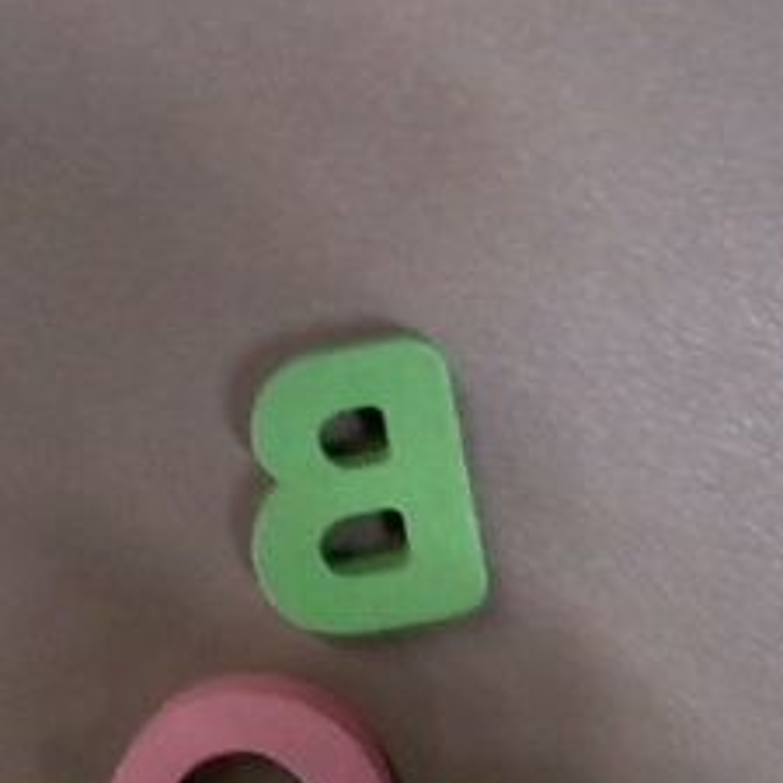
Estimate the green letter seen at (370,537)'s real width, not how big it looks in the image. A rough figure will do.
About 2 cm
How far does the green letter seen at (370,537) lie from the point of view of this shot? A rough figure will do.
About 15 cm
